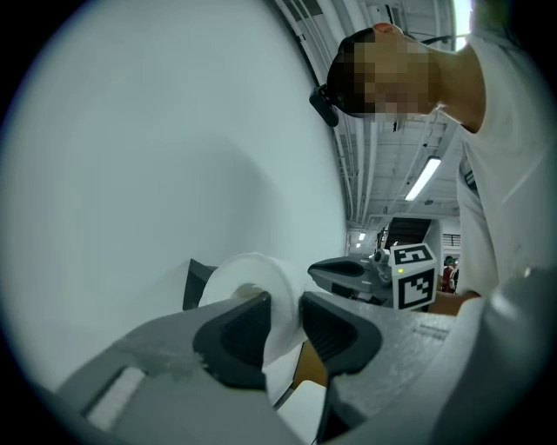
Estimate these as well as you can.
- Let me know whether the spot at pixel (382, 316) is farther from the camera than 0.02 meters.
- yes
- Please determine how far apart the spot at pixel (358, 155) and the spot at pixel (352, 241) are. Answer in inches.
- 151.7 inches
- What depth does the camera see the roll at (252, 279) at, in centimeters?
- 10.5 centimeters
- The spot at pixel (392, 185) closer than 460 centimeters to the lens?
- yes
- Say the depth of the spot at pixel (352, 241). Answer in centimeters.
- 450.0 centimeters
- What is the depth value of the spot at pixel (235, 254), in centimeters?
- 28.3 centimeters
